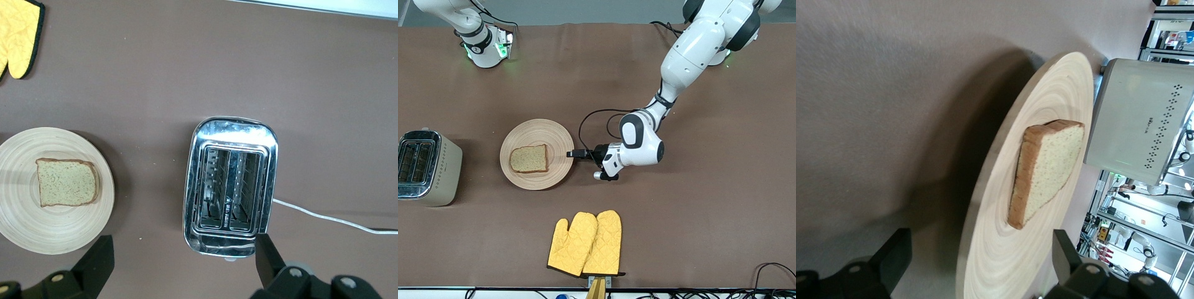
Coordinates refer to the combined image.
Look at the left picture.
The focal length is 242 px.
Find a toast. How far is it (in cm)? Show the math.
Position in the image: (68, 181)
Opposite edges: (39, 182), (99, 181)
Apparent size = sqrt((99 - 39)^2 + (182 - 181)^2) = 60 px
Actual size: about 14.6 cm
Distance from the camera = focal length * actual size / apparent size = 242 * 14.6 / 60 = 58.9 cm
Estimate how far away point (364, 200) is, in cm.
60.4
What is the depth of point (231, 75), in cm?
57.7
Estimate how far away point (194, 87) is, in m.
0.579
